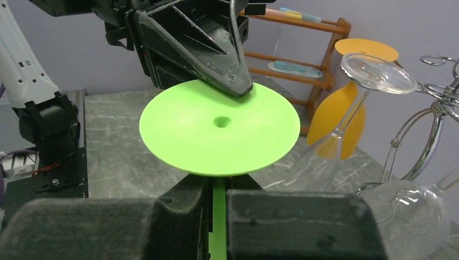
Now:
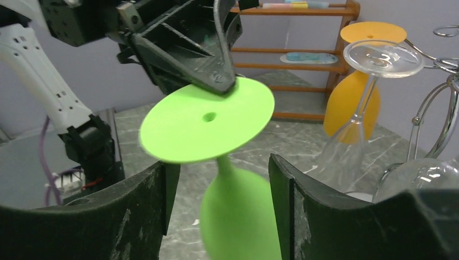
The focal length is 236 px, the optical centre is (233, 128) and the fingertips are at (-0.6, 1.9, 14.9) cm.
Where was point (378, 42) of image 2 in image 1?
[371, 58]
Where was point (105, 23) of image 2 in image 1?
out of view
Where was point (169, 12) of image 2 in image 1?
out of view
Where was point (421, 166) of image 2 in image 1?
[400, 187]
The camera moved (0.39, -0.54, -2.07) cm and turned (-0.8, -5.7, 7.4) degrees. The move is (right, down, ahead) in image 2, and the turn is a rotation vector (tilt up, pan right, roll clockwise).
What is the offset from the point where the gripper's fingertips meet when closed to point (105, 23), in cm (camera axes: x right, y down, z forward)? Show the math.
In image 1: out of view, so can't triangulate
Estimated depth ≈ 24.6 cm
Right of the camera ≈ -13.5 cm
Down from the camera ≈ -11.1 cm
From the fingertips = (right, down, depth) − fingertips = (-13.5, -11.1, 24.6) − (-0.6, 1.9, 14.9) = (-12.9, -13.0, 9.7) cm
Would the fingertips close on that exact spot? no
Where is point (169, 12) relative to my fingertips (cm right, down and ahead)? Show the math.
In image 1: out of view, so can't triangulate
Estimated depth ≈ 17.6 cm
Right of the camera ≈ -4.8 cm
Down from the camera ≈ -8.8 cm
From the fingertips = (right, down, depth) − fingertips = (-4.8, -8.8, 17.6) − (-0.6, 1.9, 14.9) = (-4.2, -10.7, 2.7) cm
Would the fingertips close on that exact spot? no
